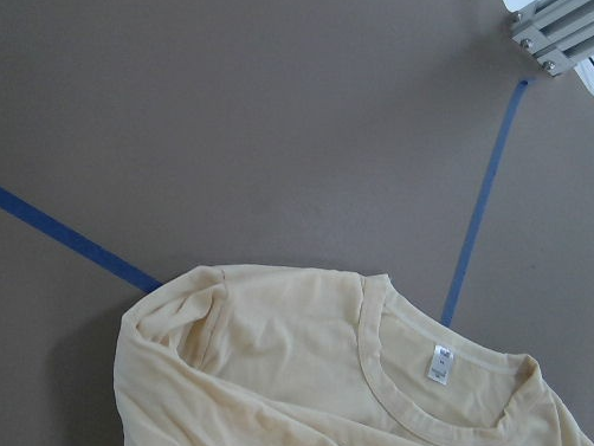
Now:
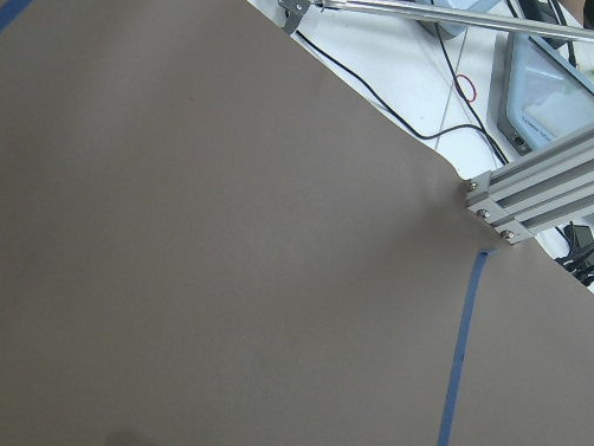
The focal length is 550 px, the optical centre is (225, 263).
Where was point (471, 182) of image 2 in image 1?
[517, 14]
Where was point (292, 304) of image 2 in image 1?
[341, 112]
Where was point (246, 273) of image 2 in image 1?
[301, 82]
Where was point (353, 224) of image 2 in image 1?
[399, 47]
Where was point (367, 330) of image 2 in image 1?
[407, 140]
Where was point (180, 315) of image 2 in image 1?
[245, 112]
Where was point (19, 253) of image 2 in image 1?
[115, 51]
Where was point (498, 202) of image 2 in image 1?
[542, 30]
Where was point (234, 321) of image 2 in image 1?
[290, 121]
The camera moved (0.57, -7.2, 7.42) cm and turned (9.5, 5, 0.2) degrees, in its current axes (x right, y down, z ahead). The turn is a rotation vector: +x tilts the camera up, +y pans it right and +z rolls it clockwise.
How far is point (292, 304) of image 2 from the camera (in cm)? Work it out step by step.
Same point in image 1: (341, 112)
Lens distortion: small
With the camera's turn undone = (341, 112) rotated by (-9.5, -5, -0.2) degrees = (288, 208)
Parallax in y = 208 - 304 = -96 px
Pixels from centre = 208 - 263 = -55 px
Depth = (focal length * move down - pixels from centre * move ahead) / parallax = (550 * (-7.2) - (-55) * 7.42) / (-96) = (-3960 - (-408.1)) / (-96) = -3551.9 / (-96) = 37.0 cm
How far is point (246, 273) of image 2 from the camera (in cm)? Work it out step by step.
Same point in image 1: (301, 82)
Lens distortion: small
With the camera's turn undone = (301, 82) rotated by (-9.5, -5, -0.2) degrees = (250, 180)
Parallax in y = 180 - 273 = -93 px
Pixels from centre = 180 - 263 = -83 px
Depth = (focal length * move down - pixels from centre * move ahead) / parallax = (550 * (-7.2) - (-83) * 7.42) / (-93) = (-3960 - (-615.86)) / (-93) = -3344.14 / (-93) = 36.0 cm
